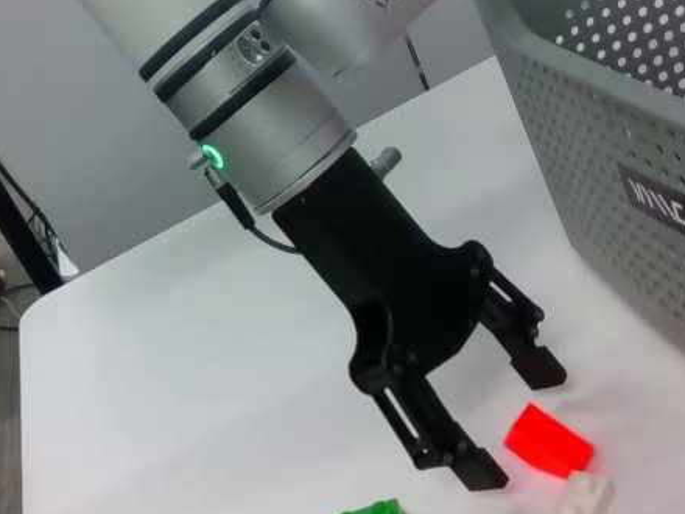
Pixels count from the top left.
<question>is the bright red block over 0.47 inches wide
Return a boolean.</question>
<answer>true</answer>
<question>In this picture, how far from the camera is the bright red block (inches)?</question>
<answer>16.3 inches</answer>
